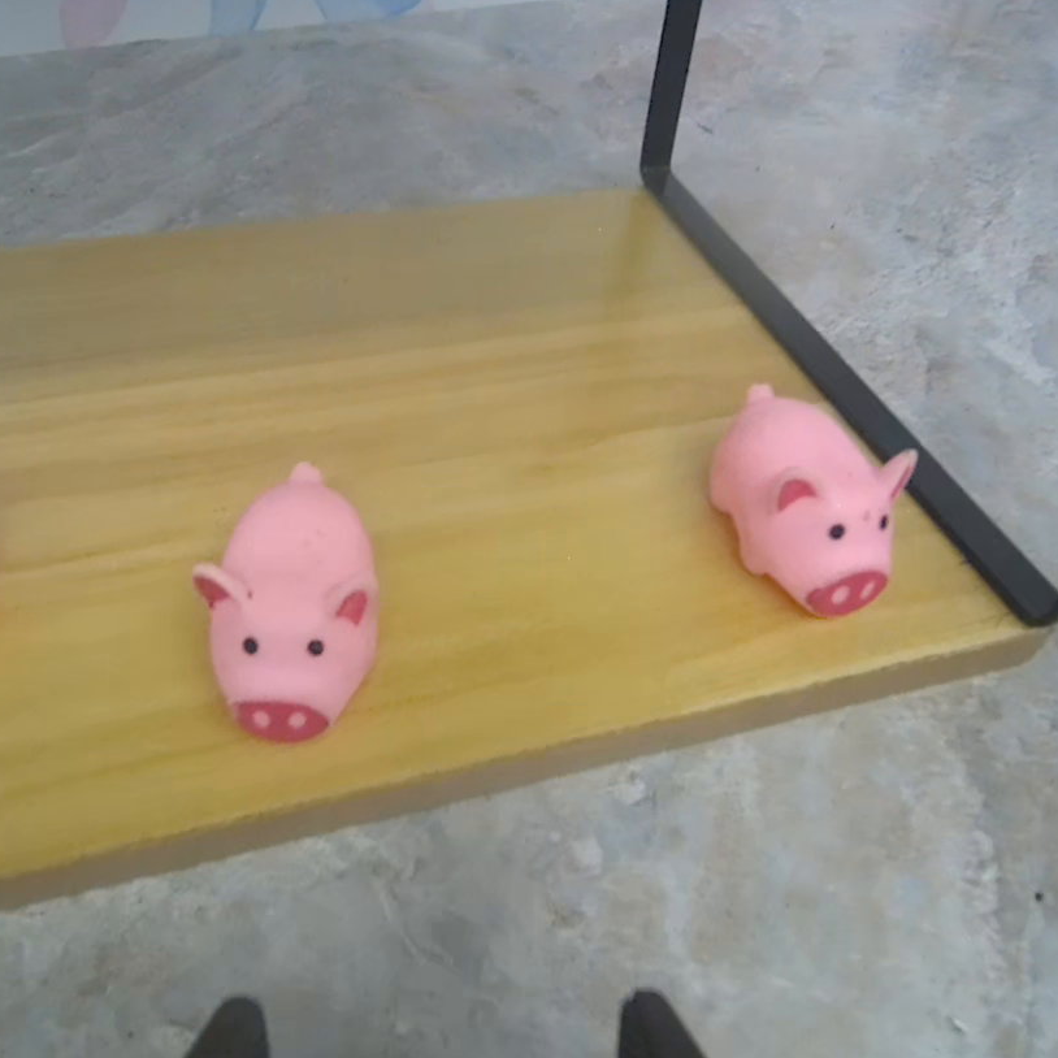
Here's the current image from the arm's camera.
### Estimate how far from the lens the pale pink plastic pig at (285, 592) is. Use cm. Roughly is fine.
16

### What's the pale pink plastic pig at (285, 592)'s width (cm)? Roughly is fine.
3

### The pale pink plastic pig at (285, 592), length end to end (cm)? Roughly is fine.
4

